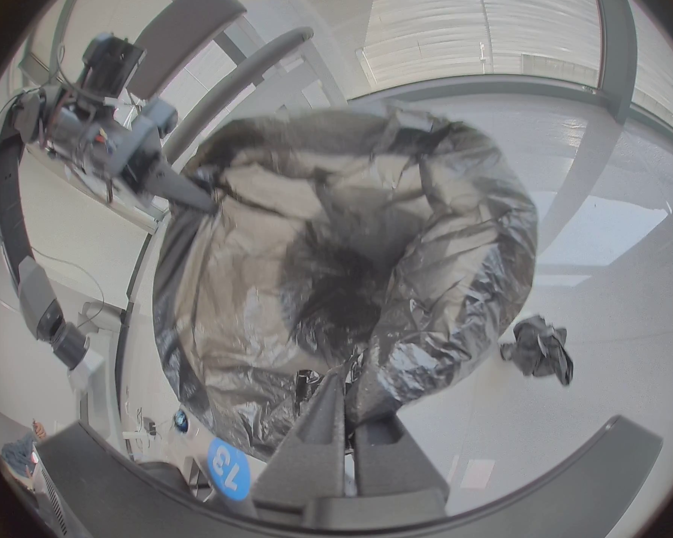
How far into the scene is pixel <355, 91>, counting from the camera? 70.0 centimetres.
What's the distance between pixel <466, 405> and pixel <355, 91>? 115.9 centimetres.
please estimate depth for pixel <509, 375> 25.1 centimetres.
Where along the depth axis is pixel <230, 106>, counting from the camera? 22.3 centimetres.
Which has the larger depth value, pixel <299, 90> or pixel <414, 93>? Pixel <414, 93>.
